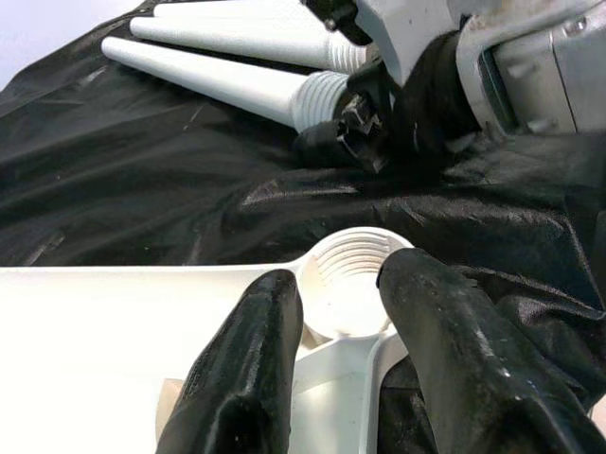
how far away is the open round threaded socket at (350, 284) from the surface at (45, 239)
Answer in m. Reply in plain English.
The direct distance between the surface at (45, 239) and the open round threaded socket at (350, 284) works out to 0.227 meters.

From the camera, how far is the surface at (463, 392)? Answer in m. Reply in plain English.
The distance between the lens and the surface at (463, 392) is 0.062 meters.

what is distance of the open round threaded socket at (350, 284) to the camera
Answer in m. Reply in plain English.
The distance from the camera to the open round threaded socket at (350, 284) is 0.189 meters.

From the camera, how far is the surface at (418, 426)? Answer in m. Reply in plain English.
From where the picture was taken, the surface at (418, 426) is about 0.149 meters away.

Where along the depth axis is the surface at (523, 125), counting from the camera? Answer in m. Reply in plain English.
From the lens, the surface at (523, 125) is about 0.165 meters away.

